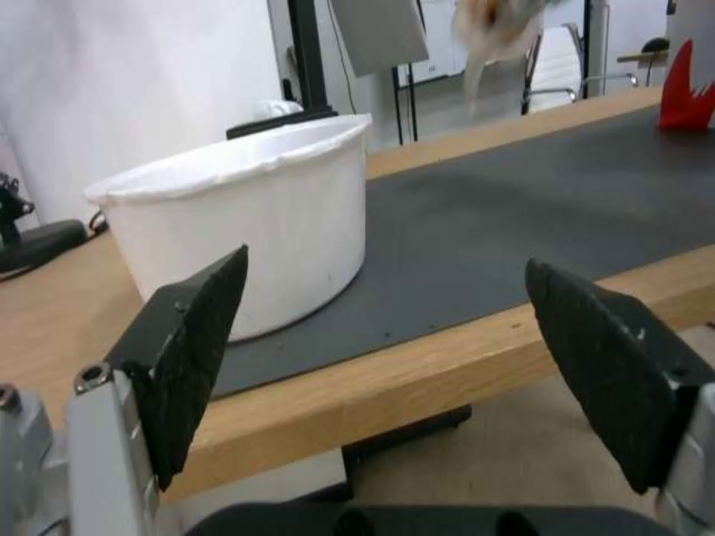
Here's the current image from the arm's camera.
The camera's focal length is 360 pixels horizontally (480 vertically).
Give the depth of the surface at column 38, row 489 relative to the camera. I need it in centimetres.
6.9 centimetres
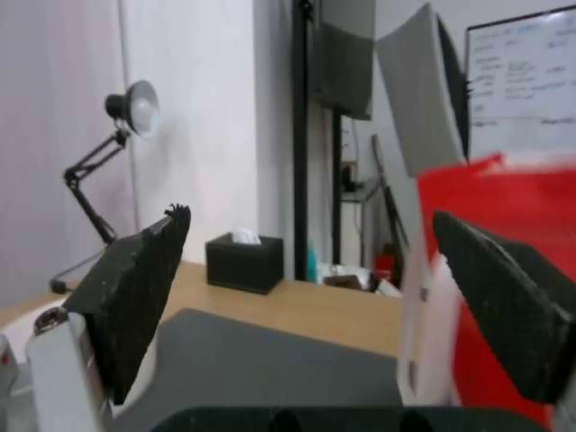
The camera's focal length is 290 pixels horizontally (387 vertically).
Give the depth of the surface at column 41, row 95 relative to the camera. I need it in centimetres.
110.4 centimetres
